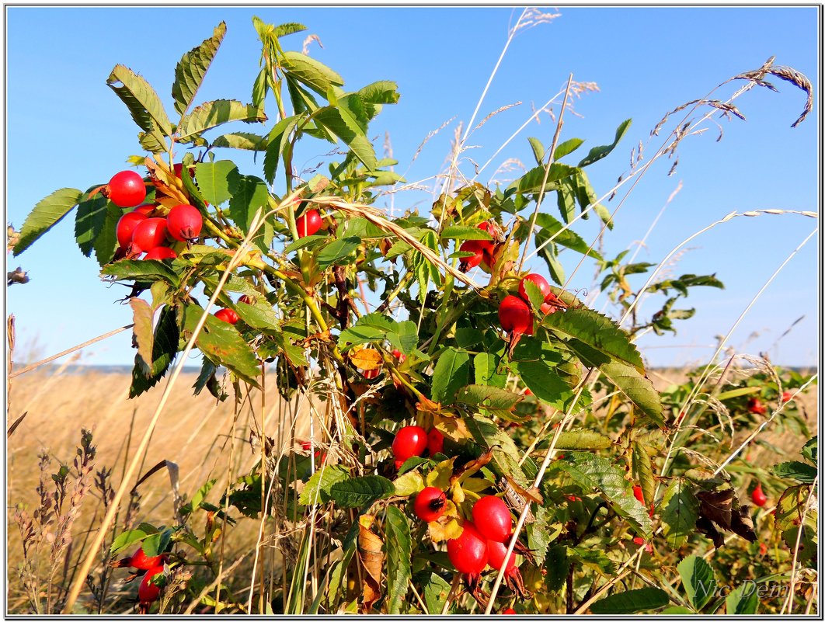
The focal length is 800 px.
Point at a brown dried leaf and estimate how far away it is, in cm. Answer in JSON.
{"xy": [370, 561], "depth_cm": 30.8}
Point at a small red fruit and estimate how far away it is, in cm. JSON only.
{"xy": [468, 550], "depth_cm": 28.6}
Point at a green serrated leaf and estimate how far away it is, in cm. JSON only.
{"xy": [397, 558], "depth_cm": 29.5}
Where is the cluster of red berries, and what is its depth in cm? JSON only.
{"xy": [147, 221], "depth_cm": 29.3}
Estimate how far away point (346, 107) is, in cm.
29.0
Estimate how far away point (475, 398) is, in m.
0.288
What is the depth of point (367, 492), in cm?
29.7
